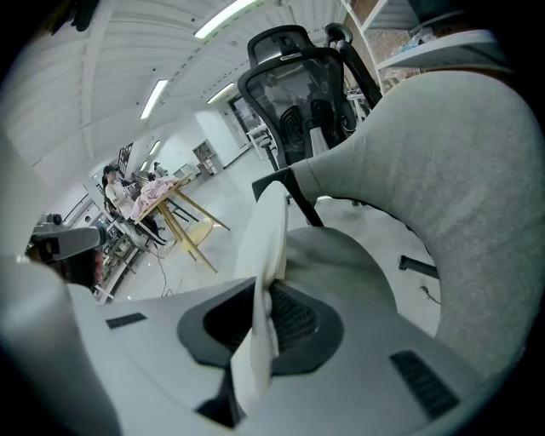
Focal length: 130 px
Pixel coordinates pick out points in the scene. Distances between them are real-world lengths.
the point at [237, 236] → the point at [182, 235] length	53 cm
farther-by the point at [153, 286] vs the point at [182, 235]	36 cm
measured distance the point at [342, 111] to the point at [199, 129]	477 cm
camera depth of the point at [218, 230]	152 cm
estimated 3D distance, the point at [240, 180] to the point at [218, 230]	143 cm
lens-to-point at [199, 129] distance	360 cm
